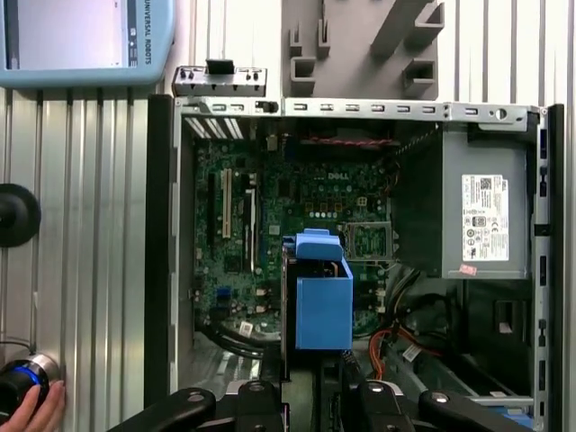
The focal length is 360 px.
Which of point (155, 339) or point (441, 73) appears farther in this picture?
point (441, 73)

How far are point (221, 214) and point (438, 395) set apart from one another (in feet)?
1.221

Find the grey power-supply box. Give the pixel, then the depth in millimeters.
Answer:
[486, 216], 318 millimeters

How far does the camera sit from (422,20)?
0.472m

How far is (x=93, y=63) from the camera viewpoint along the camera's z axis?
44.1 centimetres

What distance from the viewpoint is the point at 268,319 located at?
448 mm

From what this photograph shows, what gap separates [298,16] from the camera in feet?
1.535

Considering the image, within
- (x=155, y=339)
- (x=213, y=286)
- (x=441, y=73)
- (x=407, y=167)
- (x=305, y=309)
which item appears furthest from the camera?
(x=441, y=73)

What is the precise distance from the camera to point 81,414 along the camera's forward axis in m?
0.464

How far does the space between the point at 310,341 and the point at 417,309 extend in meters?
0.379

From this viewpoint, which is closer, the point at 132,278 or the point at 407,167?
the point at 407,167

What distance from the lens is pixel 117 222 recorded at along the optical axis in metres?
0.466

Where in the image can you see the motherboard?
(262, 207)

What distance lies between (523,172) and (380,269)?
0.650 feet

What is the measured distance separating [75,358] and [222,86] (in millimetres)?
399

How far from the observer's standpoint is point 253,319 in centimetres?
45.0

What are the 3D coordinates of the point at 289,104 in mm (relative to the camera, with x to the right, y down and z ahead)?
(1, -97, 300)

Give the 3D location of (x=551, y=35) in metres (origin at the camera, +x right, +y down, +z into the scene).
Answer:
(0.362, -0.254, 0.485)

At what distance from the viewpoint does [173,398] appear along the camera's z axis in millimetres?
101
